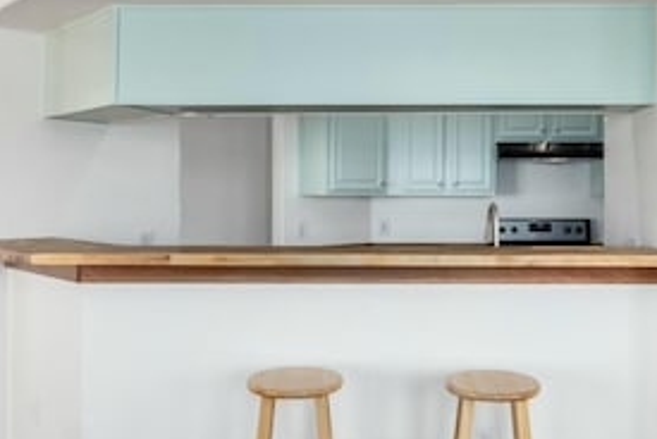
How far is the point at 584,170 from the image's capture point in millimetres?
4820

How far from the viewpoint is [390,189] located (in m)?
4.60

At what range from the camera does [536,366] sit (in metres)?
2.56

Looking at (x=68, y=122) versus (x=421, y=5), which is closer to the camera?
(x=421, y=5)

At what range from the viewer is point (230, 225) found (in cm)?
527

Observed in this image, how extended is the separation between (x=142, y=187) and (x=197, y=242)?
4.33 ft

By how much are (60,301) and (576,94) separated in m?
2.09

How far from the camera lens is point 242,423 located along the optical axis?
270 centimetres

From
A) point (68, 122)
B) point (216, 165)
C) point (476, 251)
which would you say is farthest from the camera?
point (216, 165)

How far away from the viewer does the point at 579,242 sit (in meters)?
4.77

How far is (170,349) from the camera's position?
2.73m

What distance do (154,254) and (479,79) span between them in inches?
50.7

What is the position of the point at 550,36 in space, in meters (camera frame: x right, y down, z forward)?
(0.81, -0.66, 2.54)

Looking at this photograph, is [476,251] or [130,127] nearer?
[476,251]

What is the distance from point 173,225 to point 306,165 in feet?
3.66

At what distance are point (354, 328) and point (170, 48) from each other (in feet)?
4.01

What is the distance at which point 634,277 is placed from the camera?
2.43m

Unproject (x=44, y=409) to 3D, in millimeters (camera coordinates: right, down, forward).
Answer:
(-1116, 750, 3054)

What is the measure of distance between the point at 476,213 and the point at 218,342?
103 inches

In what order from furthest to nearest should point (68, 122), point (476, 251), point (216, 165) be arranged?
point (216, 165) → point (68, 122) → point (476, 251)

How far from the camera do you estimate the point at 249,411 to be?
2.70m

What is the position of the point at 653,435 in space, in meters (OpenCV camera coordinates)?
(1.16, 0.77, 2.51)

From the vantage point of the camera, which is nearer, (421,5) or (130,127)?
(421,5)
